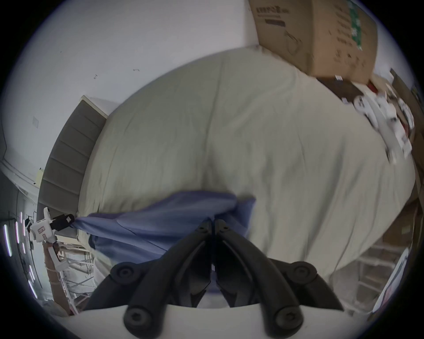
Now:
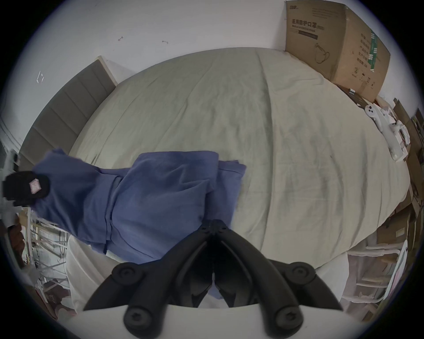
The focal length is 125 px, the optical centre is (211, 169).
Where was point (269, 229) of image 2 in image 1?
hidden
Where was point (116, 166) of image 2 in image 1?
[115, 211]
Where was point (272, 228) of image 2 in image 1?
hidden
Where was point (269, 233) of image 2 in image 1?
hidden
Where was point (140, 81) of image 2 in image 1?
[121, 118]
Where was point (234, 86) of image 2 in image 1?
[183, 127]
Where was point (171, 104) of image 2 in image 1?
[139, 156]
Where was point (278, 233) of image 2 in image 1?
hidden
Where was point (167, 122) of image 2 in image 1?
[137, 176]
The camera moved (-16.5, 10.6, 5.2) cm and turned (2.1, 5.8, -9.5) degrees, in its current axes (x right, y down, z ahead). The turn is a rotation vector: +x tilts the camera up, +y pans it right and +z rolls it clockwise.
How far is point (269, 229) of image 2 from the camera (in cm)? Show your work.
In image 1: hidden, so can't triangulate
Depth by eye ~ 14.5 cm
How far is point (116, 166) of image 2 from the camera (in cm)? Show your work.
In image 1: (115, 211)
Lens distortion: too large to triangulate
Depth by eye ~ 24.6 cm
